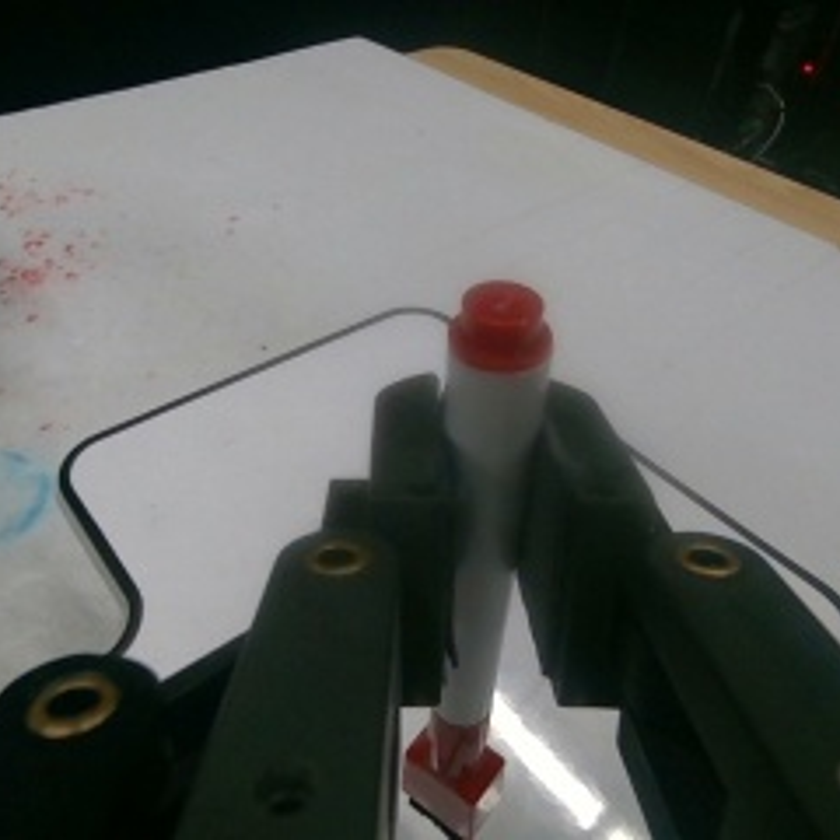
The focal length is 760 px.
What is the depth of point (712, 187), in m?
0.463
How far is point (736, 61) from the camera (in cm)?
157.9
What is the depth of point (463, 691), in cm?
11.2
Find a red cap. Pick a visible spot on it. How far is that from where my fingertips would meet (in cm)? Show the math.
Where the fingertips would meet: pixel (475, 464), depth ≈ 11.2 cm
Red cap: pixel (502, 330), depth ≈ 8.1 cm
Forward = object depth − fingertip depth = 8.1 − 11.2 = -3.1 cm
Right of the fingertips ≈ 0.0 cm
Down from the fingertips ≈ -1.6 cm
Distance = √(forward² + right² + down²) = √((-3.1)² + 0.0² + (-1.6)²) = 3.5 cm
